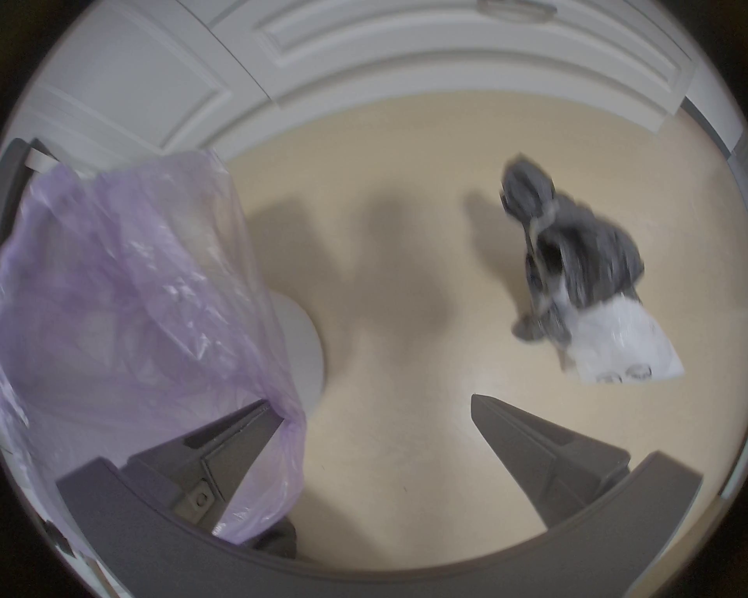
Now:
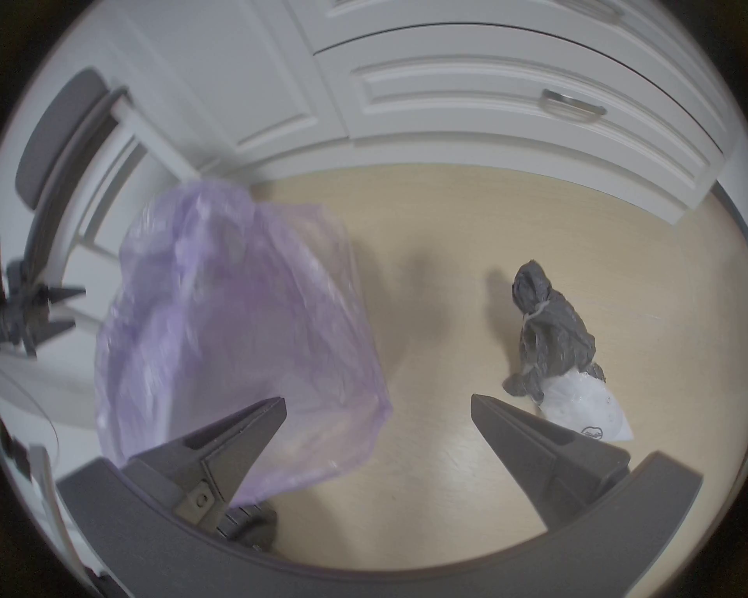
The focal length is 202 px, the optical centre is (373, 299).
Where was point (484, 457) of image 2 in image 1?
hidden
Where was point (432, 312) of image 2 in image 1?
[404, 260]
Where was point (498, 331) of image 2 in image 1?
[492, 264]
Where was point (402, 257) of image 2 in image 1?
[355, 205]
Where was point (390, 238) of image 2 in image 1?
[338, 188]
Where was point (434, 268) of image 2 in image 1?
[396, 208]
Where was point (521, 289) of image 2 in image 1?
[516, 195]
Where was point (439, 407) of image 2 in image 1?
[439, 375]
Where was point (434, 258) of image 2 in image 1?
[394, 196]
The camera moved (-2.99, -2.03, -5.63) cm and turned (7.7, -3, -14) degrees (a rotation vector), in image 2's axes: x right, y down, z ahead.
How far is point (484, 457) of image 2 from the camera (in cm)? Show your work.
In image 1: hidden, so can't triangulate
Estimated depth: about 18.7 cm
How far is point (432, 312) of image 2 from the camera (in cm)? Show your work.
In image 1: (404, 260)
Lens distortion: small
Corrected for the turn = (404, 260) rotated by (-7.7, 3, 14) degrees = (420, 297)
Parallax in y = 297 - 312 = -15 px
Pixels from centre = 297 - 299 = -2 px
Depth = (focal length * move down - pixels from centre * move ahead) / parallax = (202 * (-2.03) - (-2) * (-5.63)) / (-15) = (-410.06 - 11.26) / (-15) = -421.32 / (-15) = 28.1 cm
